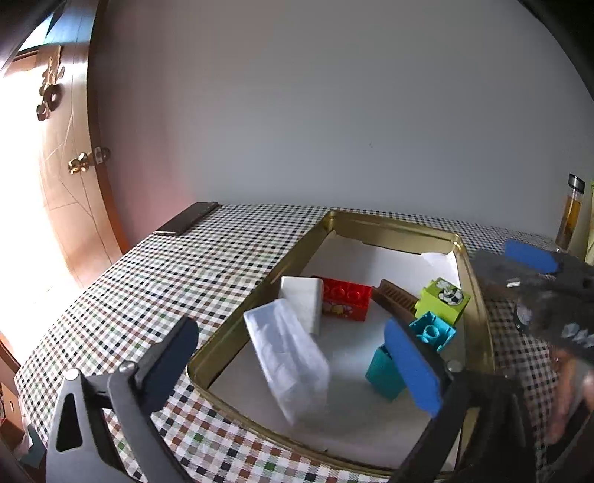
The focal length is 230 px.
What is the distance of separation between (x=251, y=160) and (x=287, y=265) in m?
0.343

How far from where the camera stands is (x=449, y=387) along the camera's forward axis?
52mm

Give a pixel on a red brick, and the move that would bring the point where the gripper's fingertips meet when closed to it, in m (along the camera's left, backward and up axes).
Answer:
[347, 297], offset (-0.052, -0.069, -0.006)

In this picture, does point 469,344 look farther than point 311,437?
Yes

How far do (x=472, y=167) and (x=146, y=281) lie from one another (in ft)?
2.085

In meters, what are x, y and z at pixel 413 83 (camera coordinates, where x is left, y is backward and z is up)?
(-0.238, -0.299, 0.329)

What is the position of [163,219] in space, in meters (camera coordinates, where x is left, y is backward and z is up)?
(0.401, -0.633, 0.109)

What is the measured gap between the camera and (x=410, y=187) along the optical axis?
0.413m

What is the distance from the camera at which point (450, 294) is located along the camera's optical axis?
151 mm

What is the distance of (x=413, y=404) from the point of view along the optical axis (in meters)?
0.121

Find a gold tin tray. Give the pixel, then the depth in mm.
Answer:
[475, 310], 149 mm

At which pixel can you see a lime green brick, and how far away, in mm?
[444, 299], 148 mm

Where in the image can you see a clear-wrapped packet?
[290,360]

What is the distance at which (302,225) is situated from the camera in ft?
1.287

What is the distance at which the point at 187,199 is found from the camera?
57.4cm

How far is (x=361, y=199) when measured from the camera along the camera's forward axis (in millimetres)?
459

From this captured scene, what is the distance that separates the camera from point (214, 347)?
14.2 cm

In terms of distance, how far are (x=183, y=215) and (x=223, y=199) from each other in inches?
4.83

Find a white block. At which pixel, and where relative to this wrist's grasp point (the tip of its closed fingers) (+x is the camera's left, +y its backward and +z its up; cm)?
(303, 301), offset (-1.0, -4.7, -0.3)

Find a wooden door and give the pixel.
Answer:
[71, 178]

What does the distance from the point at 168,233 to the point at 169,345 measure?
1.223ft

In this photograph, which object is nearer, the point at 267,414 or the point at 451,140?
the point at 267,414

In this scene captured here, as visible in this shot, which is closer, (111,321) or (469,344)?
(469,344)
